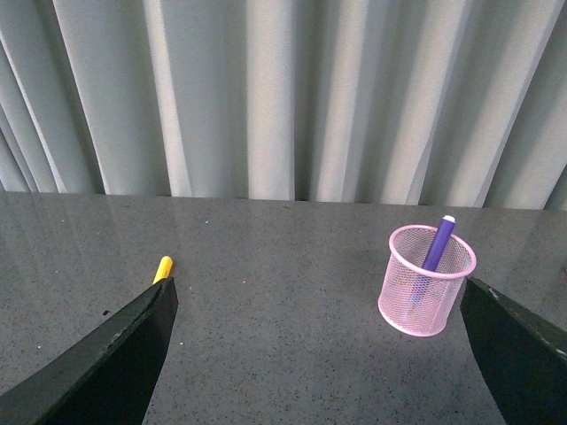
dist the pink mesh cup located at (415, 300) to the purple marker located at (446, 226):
9.2cm
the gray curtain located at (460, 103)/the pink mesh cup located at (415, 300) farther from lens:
the gray curtain
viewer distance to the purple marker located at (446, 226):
39.6cm
